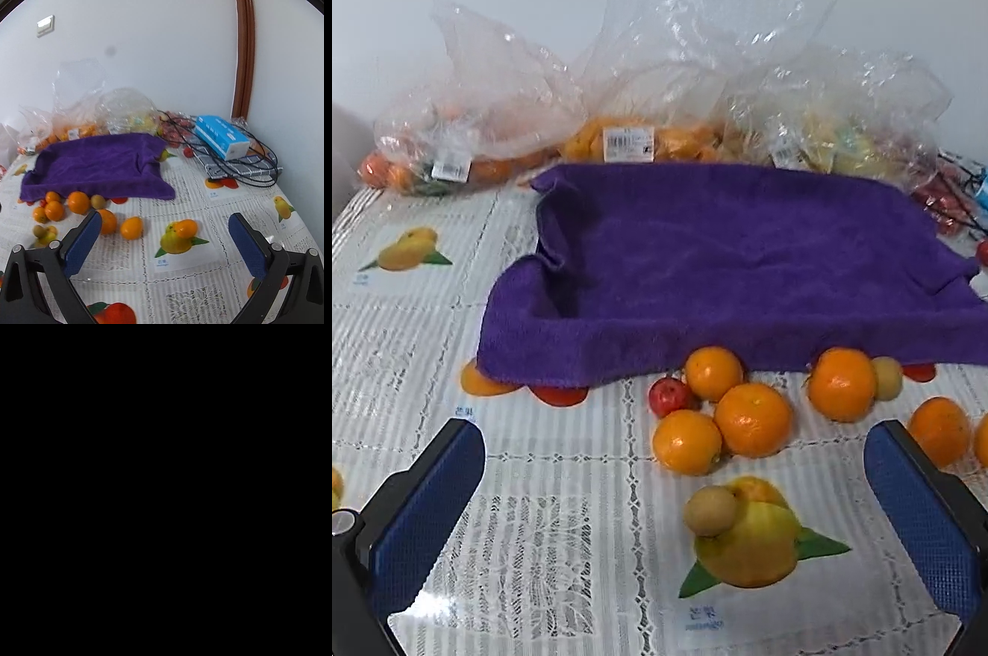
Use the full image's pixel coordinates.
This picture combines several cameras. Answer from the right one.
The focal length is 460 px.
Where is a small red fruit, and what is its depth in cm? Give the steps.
Pixel: (670, 395)
Opposite edges: (648, 402), (692, 389)
Size in pixels = √((692 - 648)² + (402 - 389)²) = 46 px
Physical size ≈ 2.5 cm
Distance from the camera = focal length × physical size / size in pixels = 460 × 2.5 / 46 = 25.0 cm
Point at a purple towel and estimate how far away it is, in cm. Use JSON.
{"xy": [735, 261], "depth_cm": 35.7}
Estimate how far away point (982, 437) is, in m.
0.230
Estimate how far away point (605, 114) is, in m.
0.444
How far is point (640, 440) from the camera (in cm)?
24.1
